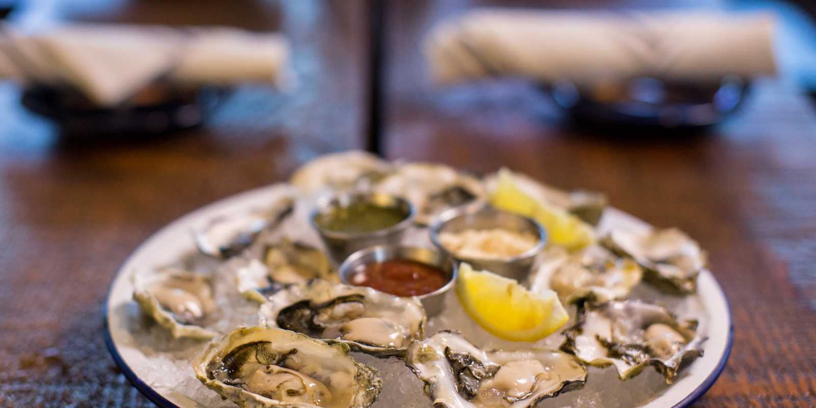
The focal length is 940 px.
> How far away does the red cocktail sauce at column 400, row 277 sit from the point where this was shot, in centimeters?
51.9 centimeters from the camera.
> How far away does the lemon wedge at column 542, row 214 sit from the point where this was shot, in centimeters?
56.3 centimeters from the camera.
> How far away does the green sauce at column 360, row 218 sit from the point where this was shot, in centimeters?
58.4 centimeters from the camera.
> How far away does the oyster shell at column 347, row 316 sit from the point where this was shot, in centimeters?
46.6 centimeters from the camera.
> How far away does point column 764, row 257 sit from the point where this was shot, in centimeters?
60.4 centimeters from the camera.
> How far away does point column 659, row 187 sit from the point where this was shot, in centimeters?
71.2 centimeters from the camera.
